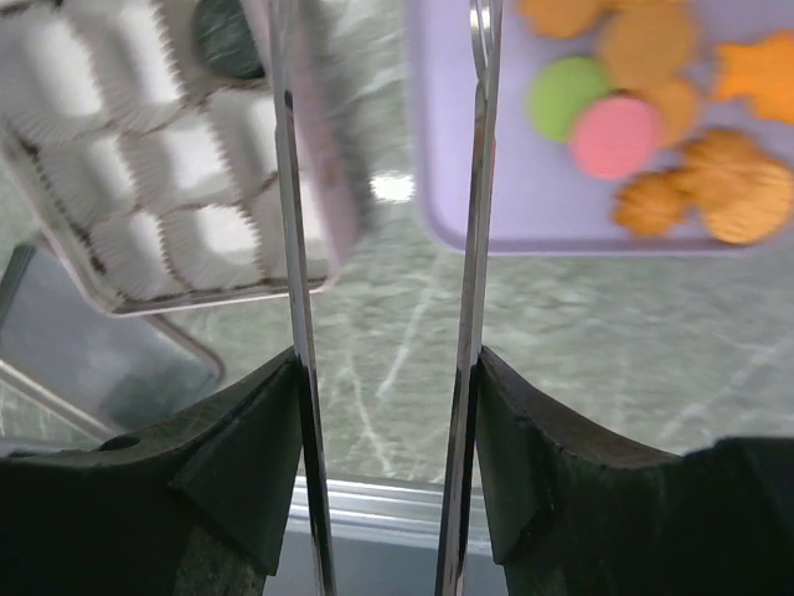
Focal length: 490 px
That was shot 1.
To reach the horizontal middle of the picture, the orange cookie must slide left.
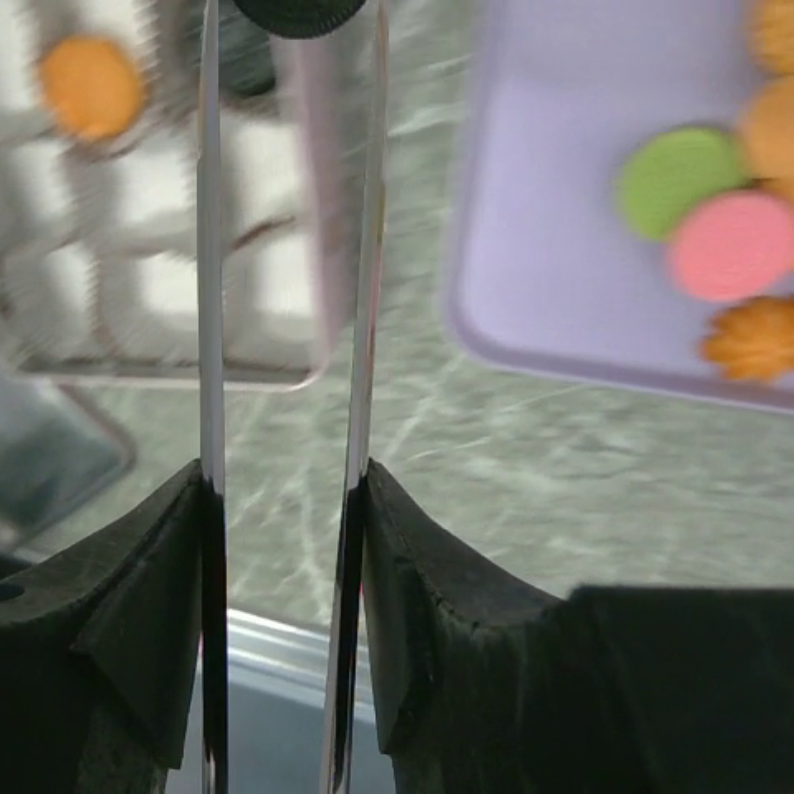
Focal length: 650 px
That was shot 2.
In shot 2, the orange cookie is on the left.
